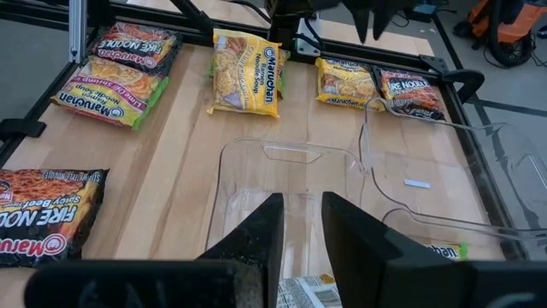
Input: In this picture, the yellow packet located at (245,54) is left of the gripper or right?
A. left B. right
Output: A.
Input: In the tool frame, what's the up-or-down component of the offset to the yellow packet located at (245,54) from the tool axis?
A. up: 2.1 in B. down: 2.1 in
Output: A.
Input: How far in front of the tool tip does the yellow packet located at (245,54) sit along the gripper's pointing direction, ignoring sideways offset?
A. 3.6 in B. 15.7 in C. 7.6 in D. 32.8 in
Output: B.
